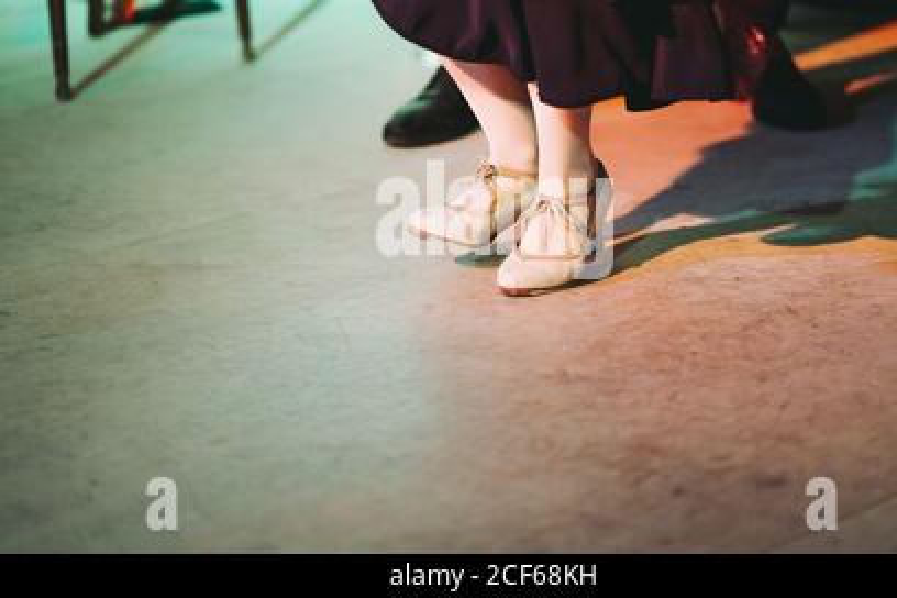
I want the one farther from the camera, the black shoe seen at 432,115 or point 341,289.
black shoe seen at 432,115
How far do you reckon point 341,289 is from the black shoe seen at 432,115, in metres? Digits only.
0.6
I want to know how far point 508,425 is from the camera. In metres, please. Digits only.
2.4
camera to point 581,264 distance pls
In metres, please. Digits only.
2.7
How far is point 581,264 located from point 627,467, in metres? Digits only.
0.5
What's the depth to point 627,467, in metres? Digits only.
2.3
